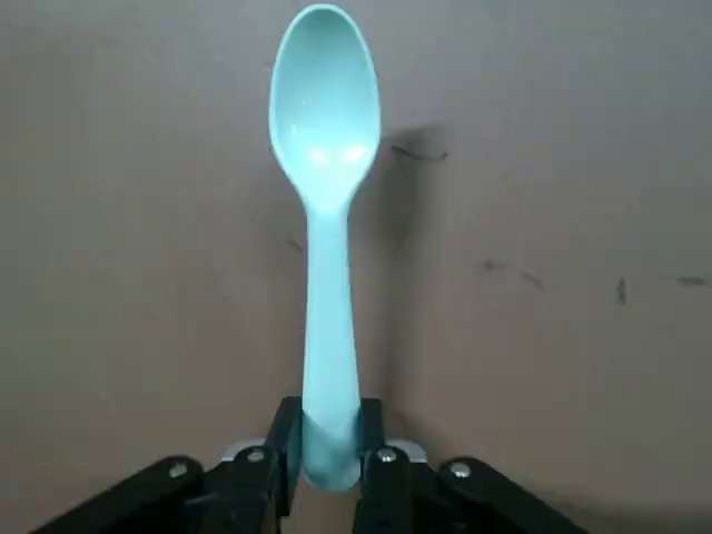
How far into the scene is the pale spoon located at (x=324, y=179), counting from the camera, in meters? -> approx. 0.130 m
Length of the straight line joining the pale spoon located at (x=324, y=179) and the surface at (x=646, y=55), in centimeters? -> approx. 10.5 cm
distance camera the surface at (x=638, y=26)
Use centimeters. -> approx. 12.9 cm
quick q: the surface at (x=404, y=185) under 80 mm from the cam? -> no
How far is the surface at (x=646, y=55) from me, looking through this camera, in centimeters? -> approx. 13.0 cm
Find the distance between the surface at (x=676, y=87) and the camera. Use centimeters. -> approx. 12.9 cm
